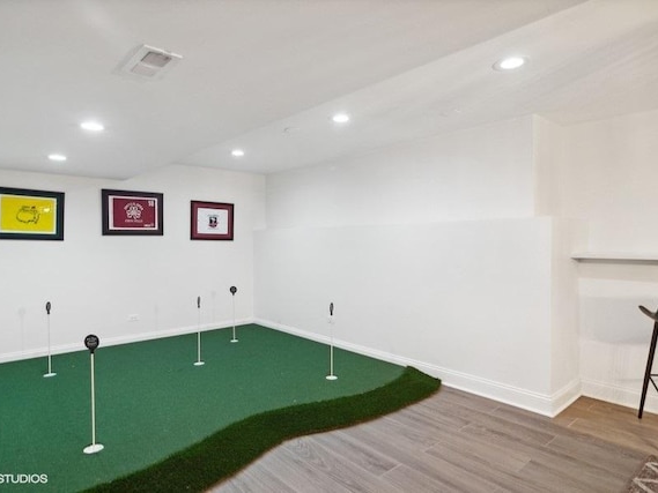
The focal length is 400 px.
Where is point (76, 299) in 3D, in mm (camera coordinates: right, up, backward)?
(-3186, -671, -4955)

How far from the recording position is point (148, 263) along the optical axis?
5.54 metres

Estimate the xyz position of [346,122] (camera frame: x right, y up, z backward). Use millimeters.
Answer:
(160, 1162, -3756)

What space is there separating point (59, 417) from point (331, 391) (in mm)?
2237

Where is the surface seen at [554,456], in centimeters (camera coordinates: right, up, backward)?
(153, -143, -276)

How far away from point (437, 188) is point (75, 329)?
470cm

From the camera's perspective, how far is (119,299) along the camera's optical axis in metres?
5.29

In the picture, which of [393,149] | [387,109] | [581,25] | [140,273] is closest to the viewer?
[581,25]

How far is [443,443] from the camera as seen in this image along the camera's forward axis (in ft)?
9.53

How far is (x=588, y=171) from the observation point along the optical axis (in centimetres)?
378

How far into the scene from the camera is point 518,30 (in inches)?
82.9

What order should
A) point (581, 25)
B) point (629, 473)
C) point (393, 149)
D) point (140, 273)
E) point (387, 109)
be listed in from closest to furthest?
point (581, 25) < point (629, 473) < point (387, 109) < point (393, 149) < point (140, 273)

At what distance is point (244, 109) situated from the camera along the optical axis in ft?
8.53

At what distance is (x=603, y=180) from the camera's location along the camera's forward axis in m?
3.69

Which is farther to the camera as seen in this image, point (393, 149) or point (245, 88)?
point (393, 149)

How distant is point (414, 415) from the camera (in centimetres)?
338

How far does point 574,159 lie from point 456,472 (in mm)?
3005

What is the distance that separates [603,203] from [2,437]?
5.23m

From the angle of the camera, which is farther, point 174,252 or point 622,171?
point 174,252

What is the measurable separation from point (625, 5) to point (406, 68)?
1024 millimetres

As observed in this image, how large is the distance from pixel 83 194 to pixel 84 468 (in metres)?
3.66

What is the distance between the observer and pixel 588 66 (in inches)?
101
